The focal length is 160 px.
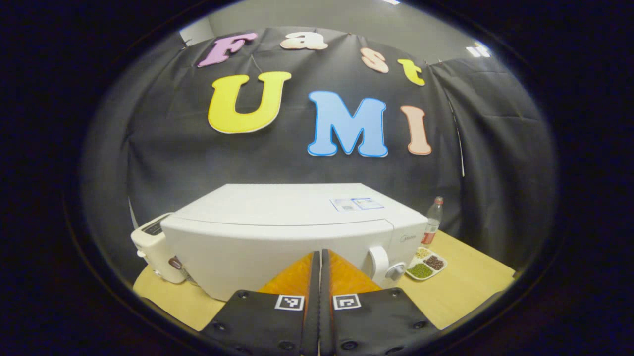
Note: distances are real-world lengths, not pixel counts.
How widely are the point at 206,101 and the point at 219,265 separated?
27.85 inches

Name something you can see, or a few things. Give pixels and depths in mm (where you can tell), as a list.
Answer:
- cream toaster [155, 246]
- wooden counter [465, 282]
- small divided dish [426, 262]: 386 mm
- round knob [395, 271]: 223 mm
- plastic bottle [433, 221]: 452 mm
- microwave oven [292, 233]: 185 mm

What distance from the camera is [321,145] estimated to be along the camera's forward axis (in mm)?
643

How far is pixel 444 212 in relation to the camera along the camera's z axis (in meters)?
0.77

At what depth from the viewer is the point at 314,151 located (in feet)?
2.10

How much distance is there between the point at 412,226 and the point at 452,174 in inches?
38.10

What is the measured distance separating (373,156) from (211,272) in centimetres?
73.5

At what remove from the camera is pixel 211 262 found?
166mm

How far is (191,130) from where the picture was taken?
478 millimetres

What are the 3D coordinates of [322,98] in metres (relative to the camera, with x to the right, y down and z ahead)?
(0.024, -0.421, 0.614)

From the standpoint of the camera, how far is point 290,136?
1.993 ft

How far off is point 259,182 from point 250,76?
1.843 feet

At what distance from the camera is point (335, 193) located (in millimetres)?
378

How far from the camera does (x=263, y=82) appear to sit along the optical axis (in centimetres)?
54.2

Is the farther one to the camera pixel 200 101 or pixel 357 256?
pixel 200 101

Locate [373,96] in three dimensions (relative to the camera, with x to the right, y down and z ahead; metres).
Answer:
(0.289, -0.496, 0.665)

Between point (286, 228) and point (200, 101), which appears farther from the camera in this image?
point (200, 101)

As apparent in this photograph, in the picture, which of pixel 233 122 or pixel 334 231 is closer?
pixel 334 231
